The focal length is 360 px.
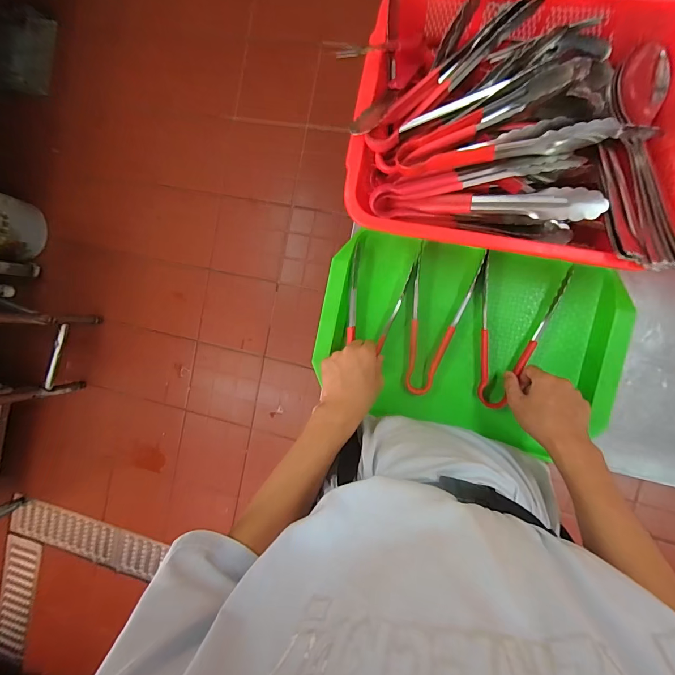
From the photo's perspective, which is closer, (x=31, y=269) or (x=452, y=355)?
(x=452, y=355)

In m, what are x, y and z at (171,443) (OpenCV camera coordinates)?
(-0.702, 0.448, 1.507)

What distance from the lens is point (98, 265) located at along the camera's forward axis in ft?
4.798

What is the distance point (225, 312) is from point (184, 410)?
0.449 m

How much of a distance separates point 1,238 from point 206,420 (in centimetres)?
104.2

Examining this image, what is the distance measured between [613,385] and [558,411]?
0.450ft

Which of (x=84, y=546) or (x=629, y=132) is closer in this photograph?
(x=629, y=132)

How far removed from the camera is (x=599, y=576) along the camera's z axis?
10.97 inches

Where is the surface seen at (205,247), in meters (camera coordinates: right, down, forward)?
(-0.519, -0.354, 1.407)

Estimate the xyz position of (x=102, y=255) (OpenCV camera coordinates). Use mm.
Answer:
(-963, -337, 1462)

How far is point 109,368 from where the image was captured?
147.9 centimetres

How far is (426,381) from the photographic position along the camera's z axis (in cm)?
54.7

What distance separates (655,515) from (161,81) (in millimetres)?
2235

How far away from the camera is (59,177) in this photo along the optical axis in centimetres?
141.2

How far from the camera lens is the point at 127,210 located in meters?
1.413

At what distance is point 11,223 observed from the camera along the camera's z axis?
1.388 meters

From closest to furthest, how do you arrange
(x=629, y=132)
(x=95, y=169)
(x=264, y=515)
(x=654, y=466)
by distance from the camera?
(x=264, y=515) < (x=629, y=132) < (x=654, y=466) < (x=95, y=169)

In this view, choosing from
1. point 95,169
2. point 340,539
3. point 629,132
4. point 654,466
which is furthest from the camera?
point 95,169

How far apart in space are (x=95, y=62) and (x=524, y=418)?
5.458 ft

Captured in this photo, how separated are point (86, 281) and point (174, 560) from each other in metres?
1.507

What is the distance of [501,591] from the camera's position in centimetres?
25.1

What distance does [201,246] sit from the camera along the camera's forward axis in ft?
4.627

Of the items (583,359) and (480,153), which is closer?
(480,153)
